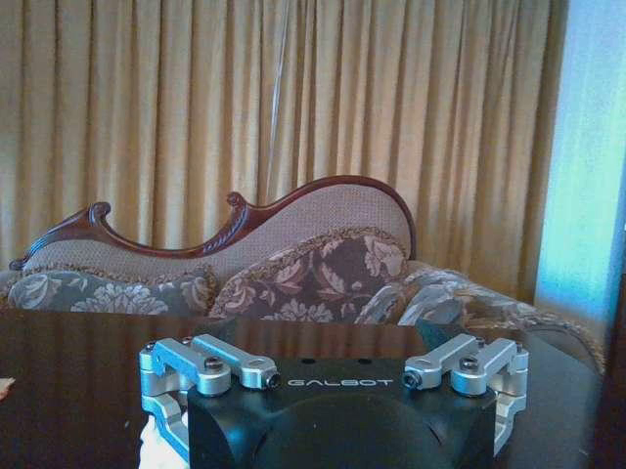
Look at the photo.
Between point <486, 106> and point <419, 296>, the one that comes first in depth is point <419, 296>.
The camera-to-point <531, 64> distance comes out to 7 feet.
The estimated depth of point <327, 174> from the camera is 7 feet.
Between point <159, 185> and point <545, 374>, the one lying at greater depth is point <159, 185>.
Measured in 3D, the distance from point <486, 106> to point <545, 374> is 7 feet.
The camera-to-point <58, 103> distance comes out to 6 feet.
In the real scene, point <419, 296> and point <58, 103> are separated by 7 feet, point to point.
